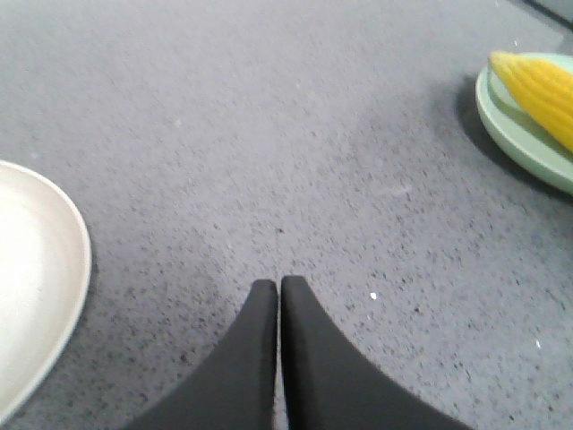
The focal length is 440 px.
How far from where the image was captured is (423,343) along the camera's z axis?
23.3 cm

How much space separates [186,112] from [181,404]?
30.3 cm

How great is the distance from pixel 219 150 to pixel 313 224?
9.1 centimetres

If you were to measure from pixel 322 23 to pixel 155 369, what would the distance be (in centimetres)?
38.0

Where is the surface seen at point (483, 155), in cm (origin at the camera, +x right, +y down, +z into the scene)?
(15.6, -2.9, 34.1)

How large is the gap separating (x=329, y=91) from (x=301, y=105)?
34 millimetres

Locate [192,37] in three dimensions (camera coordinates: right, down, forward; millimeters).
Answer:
(-82, -149, 425)

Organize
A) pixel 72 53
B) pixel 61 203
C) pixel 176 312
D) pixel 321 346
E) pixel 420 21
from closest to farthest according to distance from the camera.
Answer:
pixel 321 346 → pixel 176 312 → pixel 61 203 → pixel 72 53 → pixel 420 21

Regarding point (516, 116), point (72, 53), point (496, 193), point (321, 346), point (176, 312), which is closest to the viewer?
point (321, 346)

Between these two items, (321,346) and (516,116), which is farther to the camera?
(516,116)

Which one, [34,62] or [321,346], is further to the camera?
[34,62]

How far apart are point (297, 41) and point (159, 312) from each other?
12.00 inches

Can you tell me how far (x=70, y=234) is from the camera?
243 mm

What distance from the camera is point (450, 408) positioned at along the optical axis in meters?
0.212

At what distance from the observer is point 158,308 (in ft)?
0.768

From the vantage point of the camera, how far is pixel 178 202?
28.5cm

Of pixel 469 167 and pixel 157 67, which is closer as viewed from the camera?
pixel 469 167

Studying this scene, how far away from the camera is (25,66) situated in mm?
370

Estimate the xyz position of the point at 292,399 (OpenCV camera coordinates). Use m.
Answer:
(0.003, 0.038, 0.081)

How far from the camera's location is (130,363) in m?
0.214

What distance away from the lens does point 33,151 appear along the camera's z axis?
0.304 meters

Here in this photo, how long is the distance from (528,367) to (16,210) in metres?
0.292

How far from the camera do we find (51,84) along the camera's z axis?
0.356 meters
